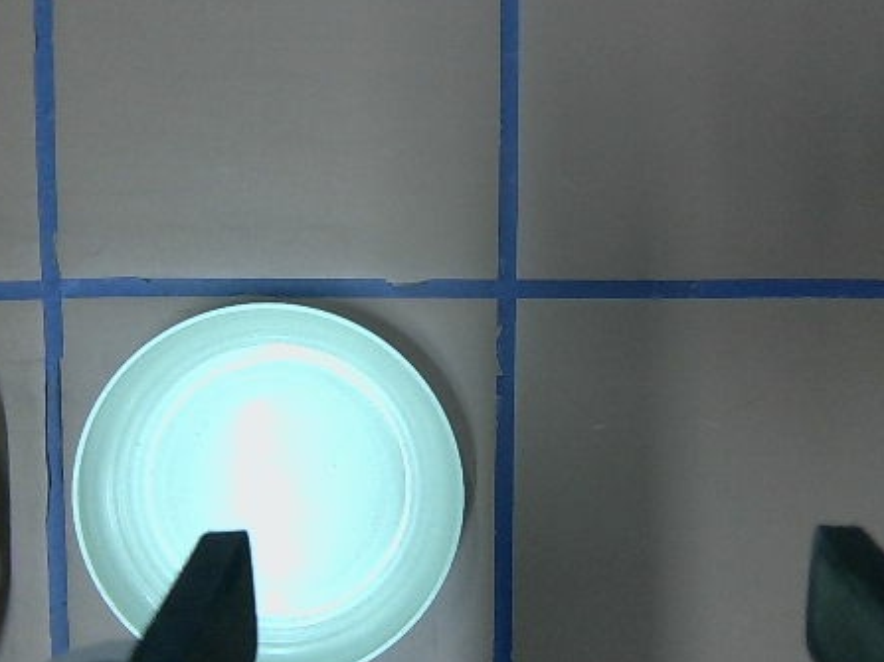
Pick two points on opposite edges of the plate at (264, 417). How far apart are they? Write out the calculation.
Real size ≈ 19.9 cm
Opposite edges: (90, 412), (448, 566)
Size in the image = √((448 - 90)² + (566 - 412)²) = 390 px
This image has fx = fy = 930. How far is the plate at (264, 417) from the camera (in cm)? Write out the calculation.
Distance from the camera = focal length × real size / size in the image = 930 × 19.9 / 390 = 47.5 cm
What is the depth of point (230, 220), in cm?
48.2
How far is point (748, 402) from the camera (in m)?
0.49
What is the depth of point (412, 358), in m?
0.49
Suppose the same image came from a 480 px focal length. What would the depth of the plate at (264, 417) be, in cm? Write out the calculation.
Distance from the camera = focal length × real size / size in the image = 480 × 19.9 / 390 = 24.5 cm
